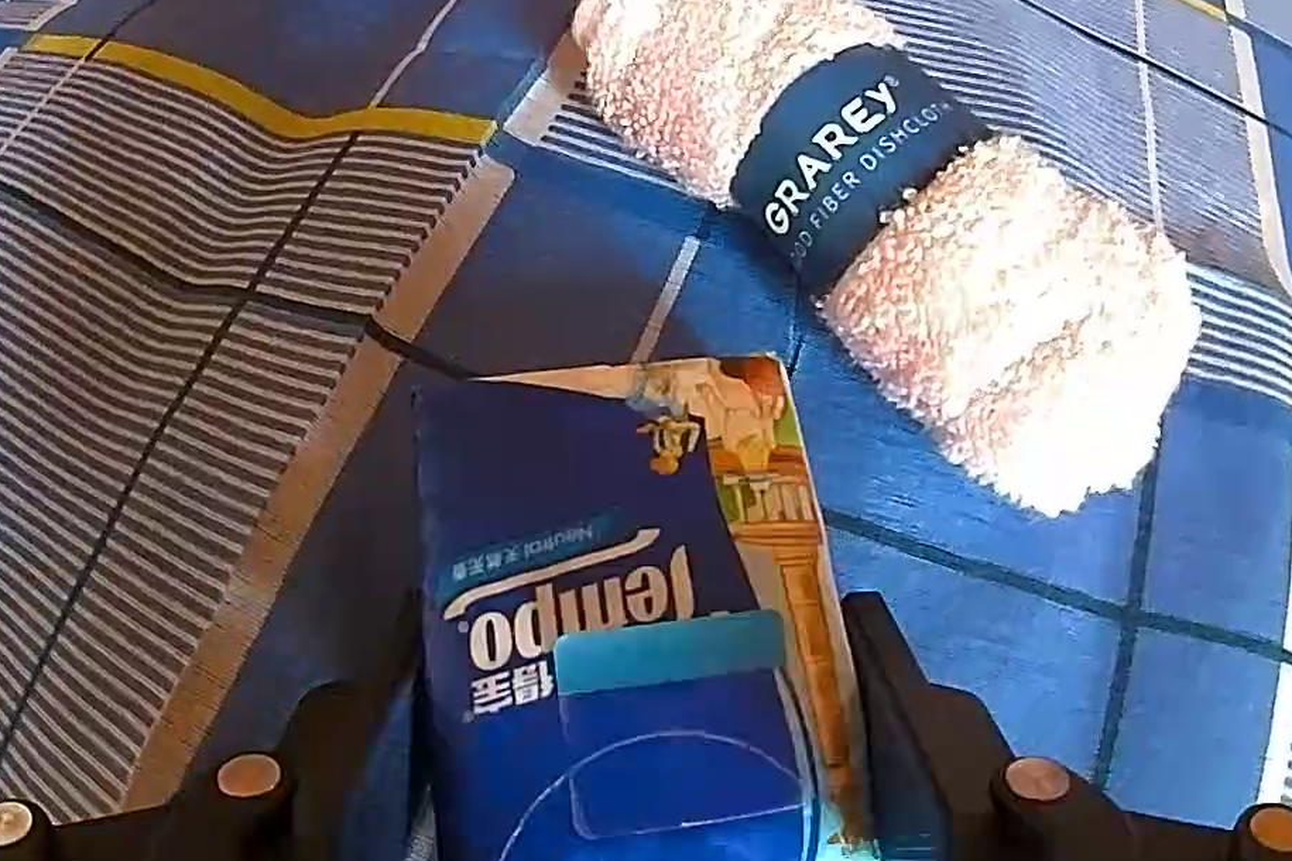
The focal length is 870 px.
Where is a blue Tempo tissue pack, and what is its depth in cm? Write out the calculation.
Position in the image: (619, 662)
Endpoints: (425, 672), (837, 632)
Apparent span = sqrt((837 - 425)**2 + (672 - 632)**2) = 414 px
Physical span ~ 4.8 cm
Depth = focal length * physical span / apparent span = 870 * 4.8 / 414 = 10.1 cm
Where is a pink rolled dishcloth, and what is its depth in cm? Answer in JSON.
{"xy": [887, 196], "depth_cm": 12.3}
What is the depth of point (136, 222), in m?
0.159
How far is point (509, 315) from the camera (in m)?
0.146
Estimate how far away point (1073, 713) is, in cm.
11.7
